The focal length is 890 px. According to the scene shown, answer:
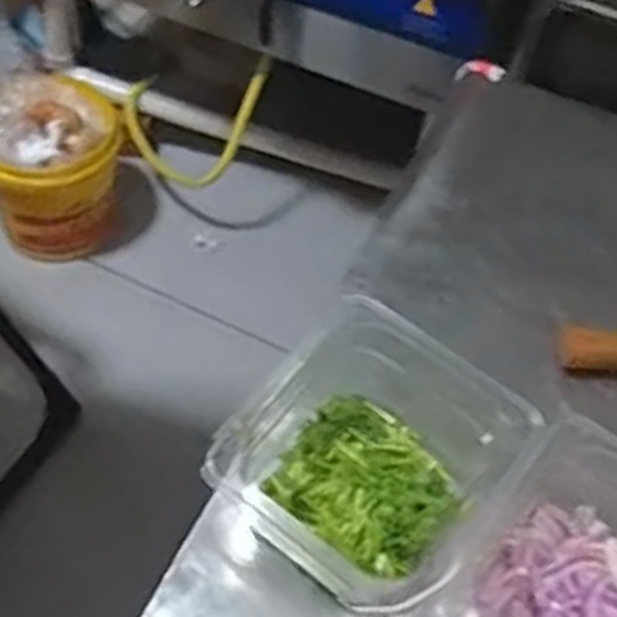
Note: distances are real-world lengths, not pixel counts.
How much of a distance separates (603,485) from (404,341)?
0.190 metres

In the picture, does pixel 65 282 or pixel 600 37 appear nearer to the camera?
pixel 65 282

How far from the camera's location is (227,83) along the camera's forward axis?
196.0cm

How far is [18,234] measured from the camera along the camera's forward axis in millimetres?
1663

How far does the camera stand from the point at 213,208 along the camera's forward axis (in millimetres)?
1915

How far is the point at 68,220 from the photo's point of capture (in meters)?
1.674

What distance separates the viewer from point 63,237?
1788 millimetres

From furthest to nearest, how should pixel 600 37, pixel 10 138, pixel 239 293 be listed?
pixel 600 37, pixel 239 293, pixel 10 138

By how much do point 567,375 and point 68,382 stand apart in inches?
45.93

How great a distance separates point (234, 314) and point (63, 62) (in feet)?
2.374

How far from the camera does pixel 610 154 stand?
942 mm

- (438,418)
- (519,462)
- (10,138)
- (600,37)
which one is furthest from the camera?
(600,37)

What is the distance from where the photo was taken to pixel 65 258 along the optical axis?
70.63 inches

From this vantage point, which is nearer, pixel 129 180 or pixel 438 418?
pixel 438 418

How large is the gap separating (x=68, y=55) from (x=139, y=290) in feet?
1.956

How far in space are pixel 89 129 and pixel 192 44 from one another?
37.6 cm

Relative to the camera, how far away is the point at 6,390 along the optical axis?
142.9cm

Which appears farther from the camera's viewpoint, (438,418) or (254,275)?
(254,275)

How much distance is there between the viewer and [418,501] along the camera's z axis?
628 millimetres

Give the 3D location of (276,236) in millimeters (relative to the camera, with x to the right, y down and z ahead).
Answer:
(-69, -157, 1924)

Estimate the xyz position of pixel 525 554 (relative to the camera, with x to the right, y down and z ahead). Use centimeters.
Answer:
(14.0, 15.9, 59.2)

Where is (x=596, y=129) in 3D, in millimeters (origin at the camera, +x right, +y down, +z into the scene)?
(304, -189, 955)

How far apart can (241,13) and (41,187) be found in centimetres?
49.1
